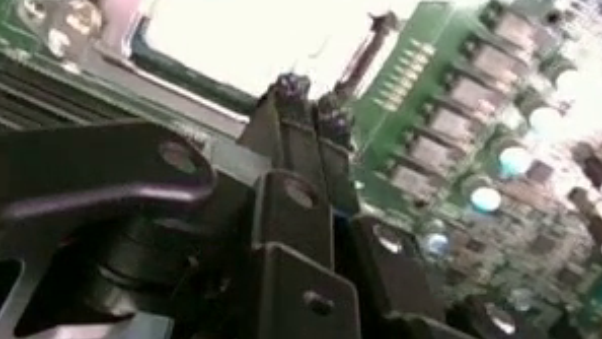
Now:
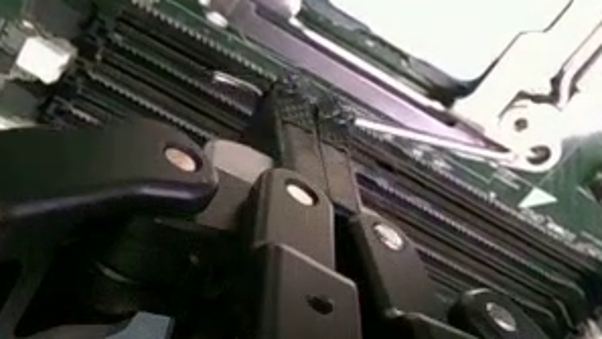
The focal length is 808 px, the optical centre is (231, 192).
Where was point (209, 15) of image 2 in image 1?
[66, 63]
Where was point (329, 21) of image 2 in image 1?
[156, 61]
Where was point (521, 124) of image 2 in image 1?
hidden
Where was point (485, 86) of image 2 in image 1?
hidden
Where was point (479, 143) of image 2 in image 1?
hidden
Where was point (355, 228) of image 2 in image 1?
on the gripper
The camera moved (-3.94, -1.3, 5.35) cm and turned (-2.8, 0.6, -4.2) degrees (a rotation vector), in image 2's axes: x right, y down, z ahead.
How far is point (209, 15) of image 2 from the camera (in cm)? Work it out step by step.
Match in image 1: (66, 63)
Lens distortion: small
Without the rotation = (66, 63) rotated by (2.8, -0.6, 4.2) degrees = (67, 10)
Shift in x = 67 - 209 = -142 px
Pixels from centre = 67 - 231 = -164 px
Depth = (focal length × move right - pixels from centre × move ahead) / shift = (808 × (-3.94) - (-164) × 5.35) / (-142) = (-3183.52 - (-877.4)) / (-142) = -2306.12 / (-142) = 16.2 cm
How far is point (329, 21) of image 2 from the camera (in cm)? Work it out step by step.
Match in image 1: (156, 61)
Lens distortion: small
Without the rotation = (156, 61) rotated by (2.8, -0.6, 4.2) degrees = (158, 14)
Shift in x = 158 - 329 = -171 px
Pixels from centre = 158 - 231 = -73 px
Depth = (focal length × move right - pixels from centre × move ahead) / shift = (808 × (-3.94) - (-73) × 5.35) / (-171) = (-3183.52 - (-390.55)) / (-171) = -2792.97 / (-171) = 16.3 cm
